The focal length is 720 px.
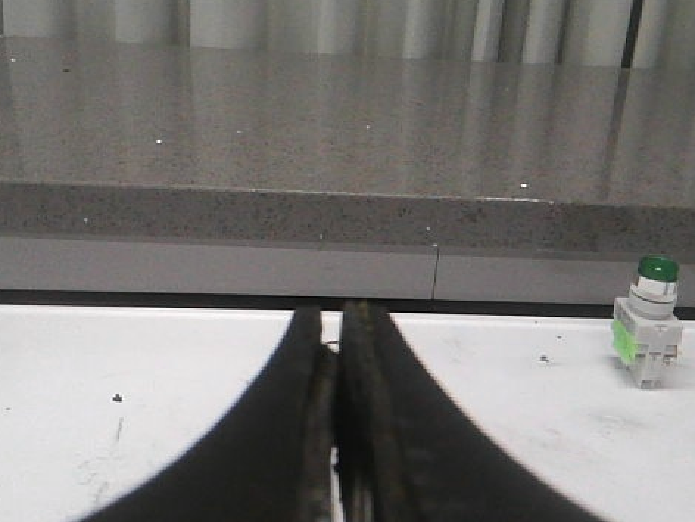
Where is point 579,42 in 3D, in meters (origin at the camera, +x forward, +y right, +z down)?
(1.109, 0.363, -0.341)

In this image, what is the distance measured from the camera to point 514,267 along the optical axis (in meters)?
0.550

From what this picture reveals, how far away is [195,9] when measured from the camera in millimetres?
1051

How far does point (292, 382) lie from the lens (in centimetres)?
9.6

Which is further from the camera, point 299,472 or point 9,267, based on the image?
point 9,267

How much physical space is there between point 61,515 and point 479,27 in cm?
92.4

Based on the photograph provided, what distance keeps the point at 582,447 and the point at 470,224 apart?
0.552ft

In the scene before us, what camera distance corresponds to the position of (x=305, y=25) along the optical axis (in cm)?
107.7

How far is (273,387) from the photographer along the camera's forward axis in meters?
0.095

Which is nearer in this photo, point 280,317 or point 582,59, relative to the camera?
point 280,317

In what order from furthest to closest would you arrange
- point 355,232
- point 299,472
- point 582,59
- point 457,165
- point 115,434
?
1. point 582,59
2. point 457,165
3. point 355,232
4. point 115,434
5. point 299,472

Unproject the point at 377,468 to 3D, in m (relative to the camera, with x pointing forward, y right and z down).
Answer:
(0.080, 0.003, 0.022)

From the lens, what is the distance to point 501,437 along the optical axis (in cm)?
42.8

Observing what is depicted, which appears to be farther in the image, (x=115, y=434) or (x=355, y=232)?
(x=355, y=232)

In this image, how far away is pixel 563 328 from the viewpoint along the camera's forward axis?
54.5 cm

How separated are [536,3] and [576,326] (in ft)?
2.268

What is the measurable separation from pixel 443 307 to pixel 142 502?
513 mm

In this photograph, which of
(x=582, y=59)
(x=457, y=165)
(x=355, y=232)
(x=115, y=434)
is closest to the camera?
(x=115, y=434)

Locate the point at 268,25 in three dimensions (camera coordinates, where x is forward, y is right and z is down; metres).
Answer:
(1.087, -0.122, -0.362)

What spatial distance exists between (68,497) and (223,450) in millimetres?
328

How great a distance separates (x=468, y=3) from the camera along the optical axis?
107.6 cm

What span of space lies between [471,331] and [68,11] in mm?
840

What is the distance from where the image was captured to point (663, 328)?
458mm
